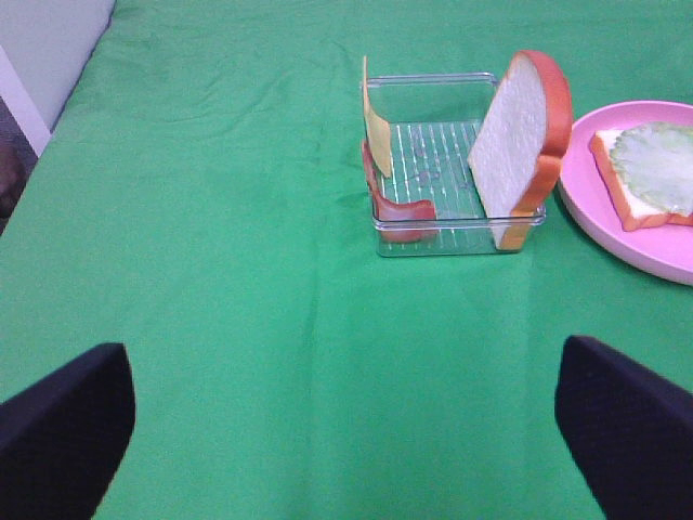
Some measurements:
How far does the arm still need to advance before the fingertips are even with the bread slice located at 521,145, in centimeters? 29.4
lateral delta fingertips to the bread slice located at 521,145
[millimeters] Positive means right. +136
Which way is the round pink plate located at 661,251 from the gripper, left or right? right
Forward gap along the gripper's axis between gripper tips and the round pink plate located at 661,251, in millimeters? 302
